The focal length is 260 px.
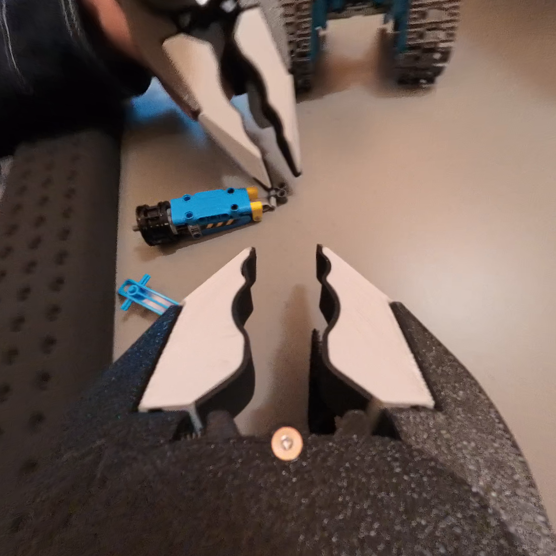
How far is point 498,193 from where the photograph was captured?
0.591 feet

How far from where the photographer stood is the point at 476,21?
0.26m

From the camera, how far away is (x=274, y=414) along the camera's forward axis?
149 millimetres

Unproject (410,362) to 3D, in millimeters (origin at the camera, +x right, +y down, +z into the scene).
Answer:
(37, 23, 70)

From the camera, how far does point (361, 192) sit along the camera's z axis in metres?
0.20

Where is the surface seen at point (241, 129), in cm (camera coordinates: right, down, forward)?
(-2.3, -9.9, 17.4)

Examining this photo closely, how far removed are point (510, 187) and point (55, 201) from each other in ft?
1.16

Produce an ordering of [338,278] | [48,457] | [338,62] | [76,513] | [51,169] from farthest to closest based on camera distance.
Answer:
[338,62] → [51,169] → [48,457] → [338,278] → [76,513]

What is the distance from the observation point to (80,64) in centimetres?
22.1

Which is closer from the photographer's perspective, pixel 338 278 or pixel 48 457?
pixel 338 278

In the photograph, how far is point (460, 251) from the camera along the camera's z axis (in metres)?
0.17

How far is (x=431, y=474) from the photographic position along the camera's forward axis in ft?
0.15

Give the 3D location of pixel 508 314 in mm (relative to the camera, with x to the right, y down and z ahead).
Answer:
(137, 21, 148)

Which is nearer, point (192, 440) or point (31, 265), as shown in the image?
point (192, 440)

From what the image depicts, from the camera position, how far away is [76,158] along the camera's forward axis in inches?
9.69

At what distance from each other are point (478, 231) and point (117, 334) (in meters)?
0.26

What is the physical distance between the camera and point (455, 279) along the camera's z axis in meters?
0.16

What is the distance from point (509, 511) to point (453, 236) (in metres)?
0.17

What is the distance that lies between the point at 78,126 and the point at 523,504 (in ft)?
1.23

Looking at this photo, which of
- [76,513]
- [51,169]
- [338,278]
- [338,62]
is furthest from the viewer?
[338,62]

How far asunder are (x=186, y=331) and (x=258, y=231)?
131 millimetres

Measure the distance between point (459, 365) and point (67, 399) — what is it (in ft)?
0.63

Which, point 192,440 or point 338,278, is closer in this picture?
point 192,440
